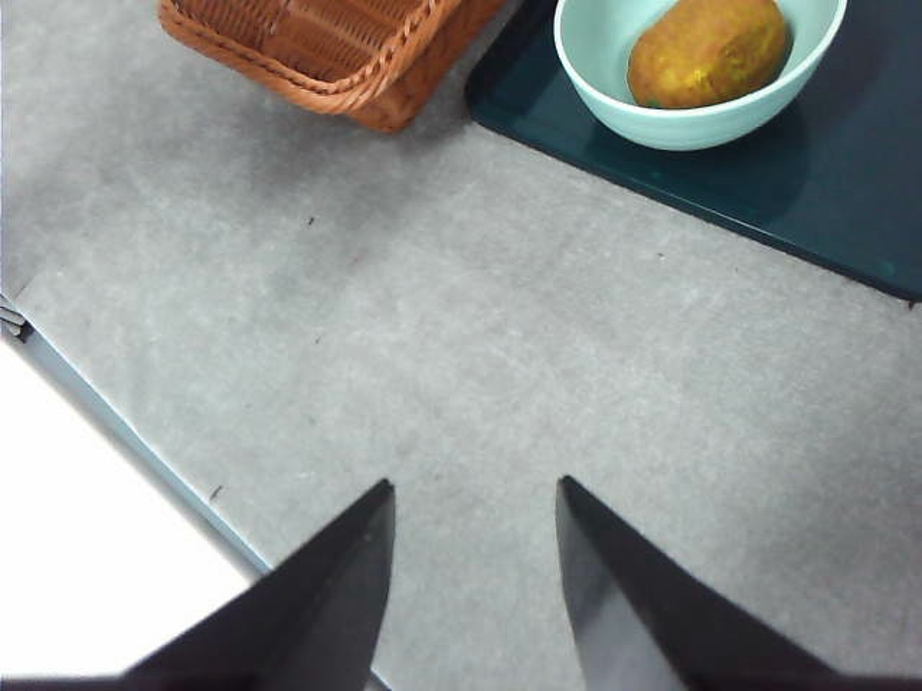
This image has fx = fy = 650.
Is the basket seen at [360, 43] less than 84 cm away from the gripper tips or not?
yes
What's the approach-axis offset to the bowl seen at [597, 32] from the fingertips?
9.7 in
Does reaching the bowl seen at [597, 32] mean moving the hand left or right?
right
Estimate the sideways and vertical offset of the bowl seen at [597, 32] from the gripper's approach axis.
right: 2.4 in, then up: 3.9 in
